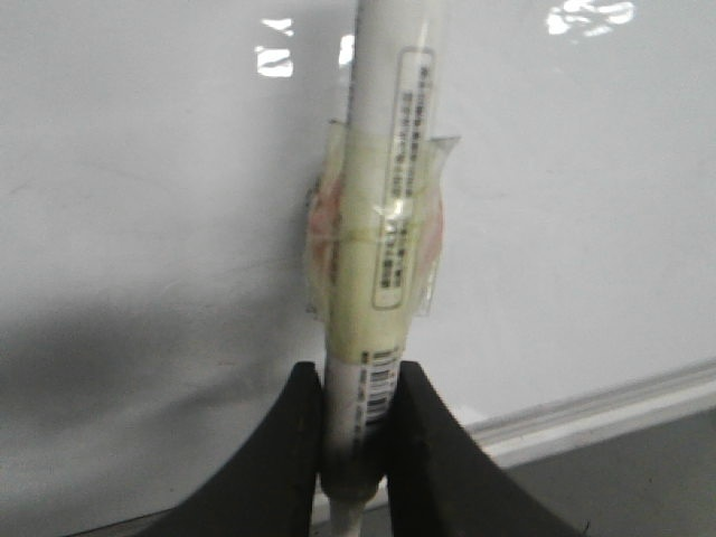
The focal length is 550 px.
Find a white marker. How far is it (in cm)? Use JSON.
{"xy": [386, 159], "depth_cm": 8.1}
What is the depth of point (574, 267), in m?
0.171
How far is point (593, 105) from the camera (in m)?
0.150
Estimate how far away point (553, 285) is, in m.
0.172
